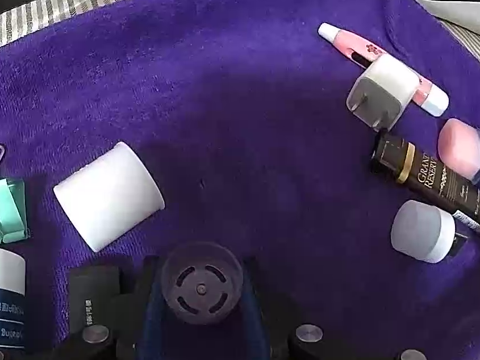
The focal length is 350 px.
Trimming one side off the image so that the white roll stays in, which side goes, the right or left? right
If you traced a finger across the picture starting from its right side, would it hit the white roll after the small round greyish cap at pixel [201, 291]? yes
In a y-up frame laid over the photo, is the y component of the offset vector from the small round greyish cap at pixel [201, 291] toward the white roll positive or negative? positive
